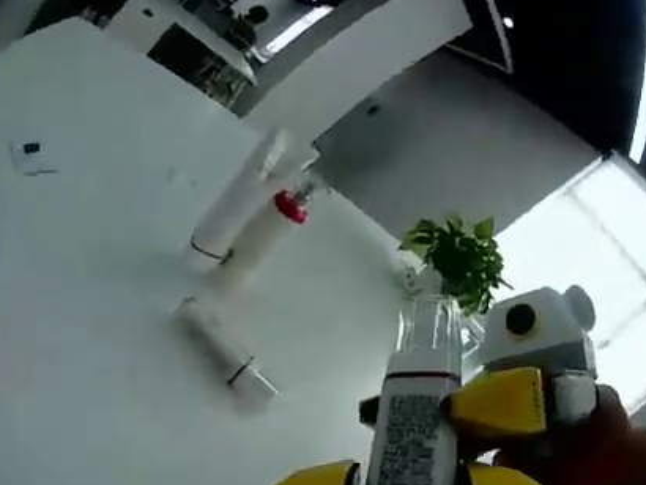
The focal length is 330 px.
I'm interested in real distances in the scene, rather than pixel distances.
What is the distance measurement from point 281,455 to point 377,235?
1.180 m

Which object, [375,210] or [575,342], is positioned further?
[375,210]

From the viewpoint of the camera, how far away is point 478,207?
251.9 centimetres

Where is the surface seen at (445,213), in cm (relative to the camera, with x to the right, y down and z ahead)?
(100.7, -26.6, 266.8)

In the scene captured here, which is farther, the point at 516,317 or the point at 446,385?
the point at 516,317

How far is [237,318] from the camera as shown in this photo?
0.359m

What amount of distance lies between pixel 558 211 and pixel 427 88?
1.921 meters

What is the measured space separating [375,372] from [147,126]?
1.896ft

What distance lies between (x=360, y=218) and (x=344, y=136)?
2.500 meters

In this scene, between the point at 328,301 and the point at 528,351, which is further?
the point at 328,301

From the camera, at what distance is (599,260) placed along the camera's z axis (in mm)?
1829

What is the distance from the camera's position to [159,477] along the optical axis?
16.3cm

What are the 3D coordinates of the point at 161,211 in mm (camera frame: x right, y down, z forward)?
(-207, -47, 389)

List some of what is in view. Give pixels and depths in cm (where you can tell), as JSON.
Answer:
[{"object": "clear bottle", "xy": [413, 432]}, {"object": "white table", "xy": [74, 479]}, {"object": "red-capped tube", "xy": [279, 214], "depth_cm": 34.6}, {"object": "small white tube", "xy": [224, 350], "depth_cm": 28.0}]

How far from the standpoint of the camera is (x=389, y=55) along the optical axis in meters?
2.500

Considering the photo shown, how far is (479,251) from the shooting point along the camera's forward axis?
39.49 inches

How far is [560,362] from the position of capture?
0.156 meters

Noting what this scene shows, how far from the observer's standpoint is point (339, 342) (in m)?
0.487
